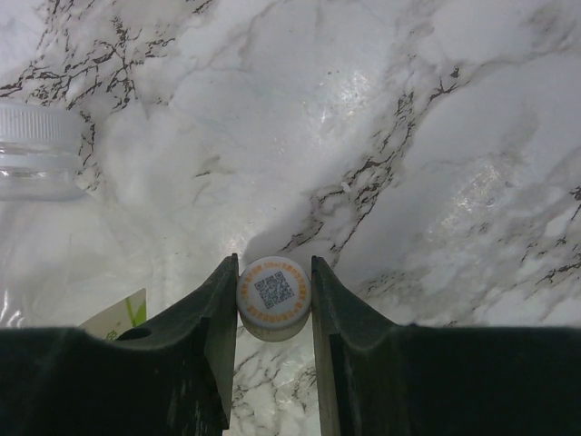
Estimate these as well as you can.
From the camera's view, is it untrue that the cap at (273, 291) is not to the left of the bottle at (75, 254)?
no
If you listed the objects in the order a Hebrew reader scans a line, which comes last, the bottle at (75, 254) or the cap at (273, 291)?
the bottle
